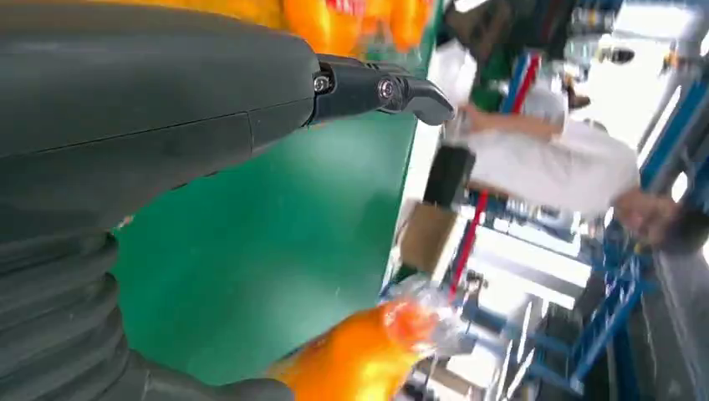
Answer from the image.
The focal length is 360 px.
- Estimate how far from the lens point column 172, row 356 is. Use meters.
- 0.394 m
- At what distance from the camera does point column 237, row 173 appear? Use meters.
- 0.394 m
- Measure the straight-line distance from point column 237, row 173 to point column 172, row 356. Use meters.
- 0.216 m
